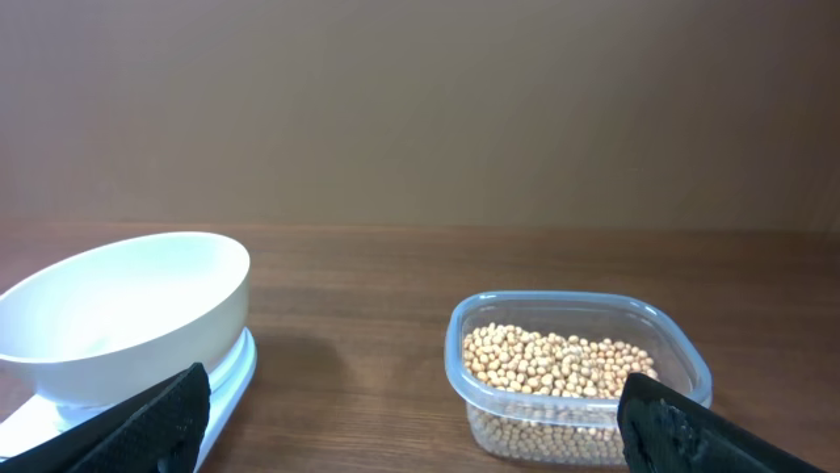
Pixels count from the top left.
Operator: For someone being photographed and looking back at this camera, is the bowl seen at x=133, y=310 on their right or left?
Robot: right
Operator: Which side of centre would the scale seen at x=42, y=419 appear on in a copy of this photo wrongly mirrored left-to-right once, left or right?
Robot: right
